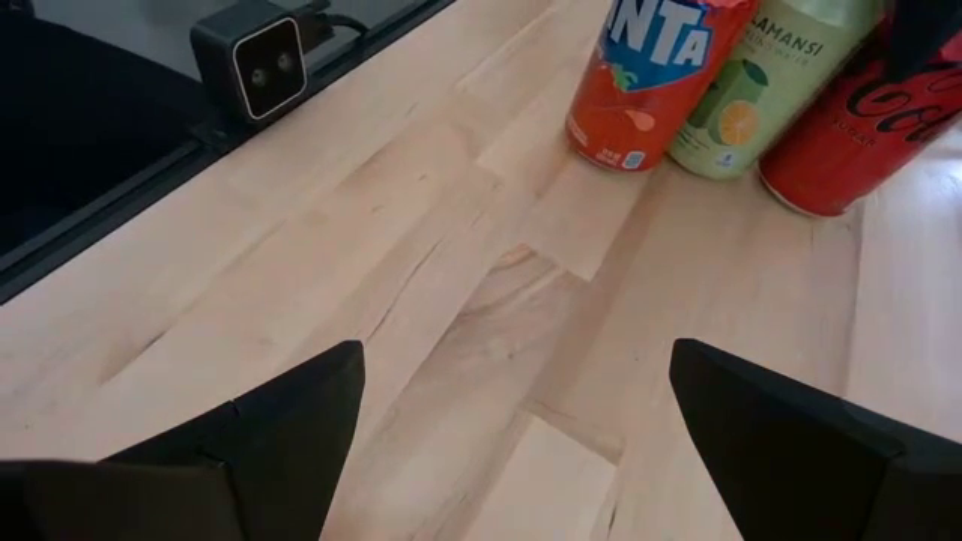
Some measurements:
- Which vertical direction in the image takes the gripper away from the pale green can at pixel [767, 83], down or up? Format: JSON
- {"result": "down"}
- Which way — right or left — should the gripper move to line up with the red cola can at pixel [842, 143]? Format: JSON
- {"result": "right"}
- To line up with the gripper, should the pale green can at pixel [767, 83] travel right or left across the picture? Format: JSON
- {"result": "left"}
